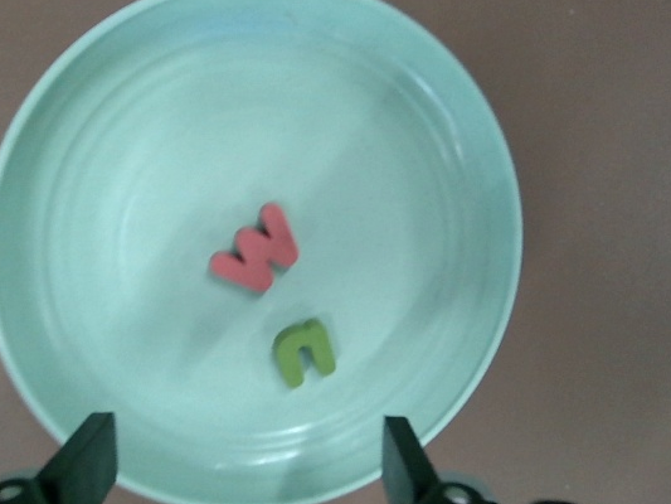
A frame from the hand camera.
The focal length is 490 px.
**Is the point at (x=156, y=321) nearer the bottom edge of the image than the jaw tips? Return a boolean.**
False.

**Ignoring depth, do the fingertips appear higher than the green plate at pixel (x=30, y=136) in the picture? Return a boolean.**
False.

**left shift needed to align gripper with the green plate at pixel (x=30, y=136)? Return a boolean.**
true

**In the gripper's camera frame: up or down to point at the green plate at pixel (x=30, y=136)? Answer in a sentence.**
In the wrist camera frame, the gripper points at the green plate at pixel (x=30, y=136) by going up.

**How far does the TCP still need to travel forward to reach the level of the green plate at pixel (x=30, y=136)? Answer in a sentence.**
Along the gripper's pointing direction, the green plate at pixel (x=30, y=136) lies ahead of the fingertips by 0.6 cm.

